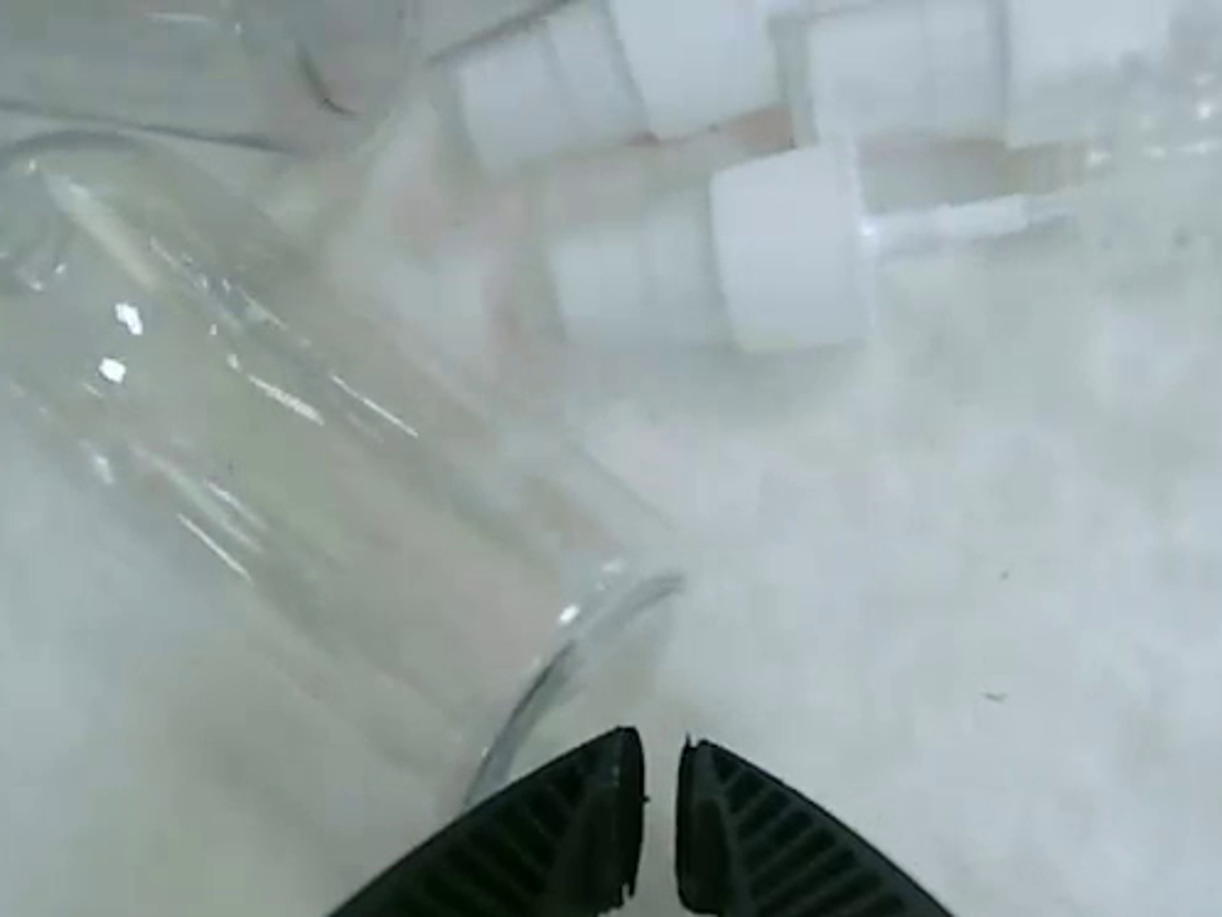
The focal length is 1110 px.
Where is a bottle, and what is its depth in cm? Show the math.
Pixel: (114, 313)
Opposite edges: (166, 551), (354, 317)
Apparent size = sqrt((354 - 166)^2 + (551 - 317)^2) = 300 px
Physical size: about 4.1 cm
Distance = focal length * physical size / apparent size = 1110 * 4.1 / 300 = 15.2 cm
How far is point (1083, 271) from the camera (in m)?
0.135
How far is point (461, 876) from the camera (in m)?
0.104
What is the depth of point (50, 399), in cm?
15.5
